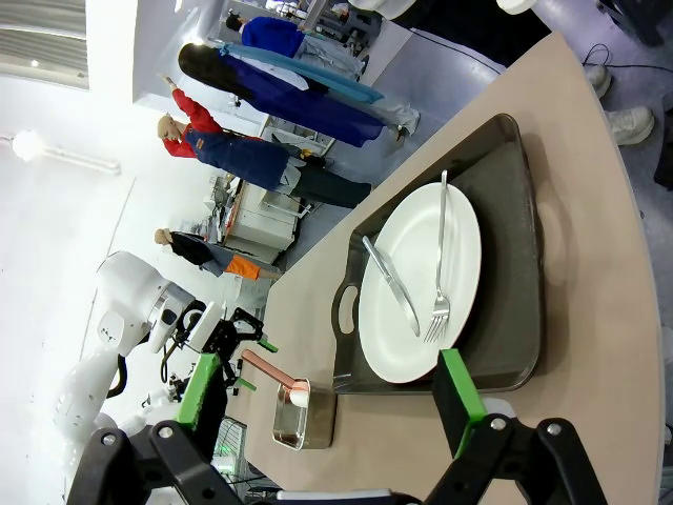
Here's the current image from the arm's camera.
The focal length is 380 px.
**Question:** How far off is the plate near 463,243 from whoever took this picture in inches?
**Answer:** Approximately 15.8 inches.

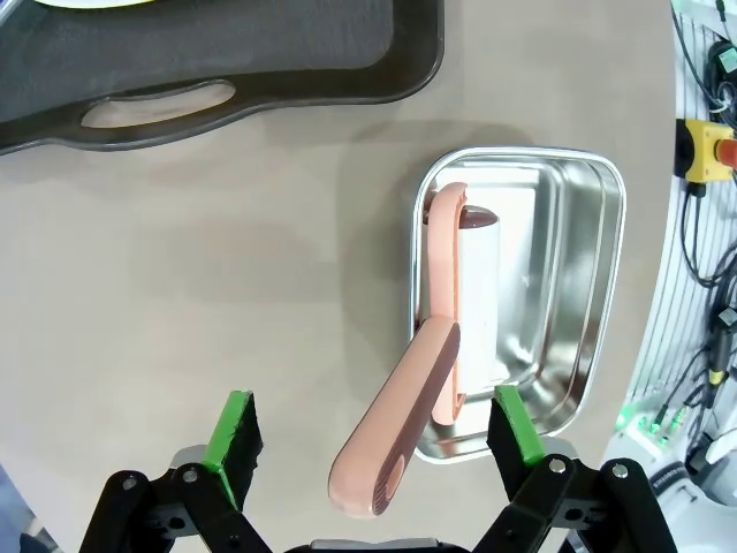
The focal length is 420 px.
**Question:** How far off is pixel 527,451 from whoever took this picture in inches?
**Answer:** Approximately 4.0 inches.

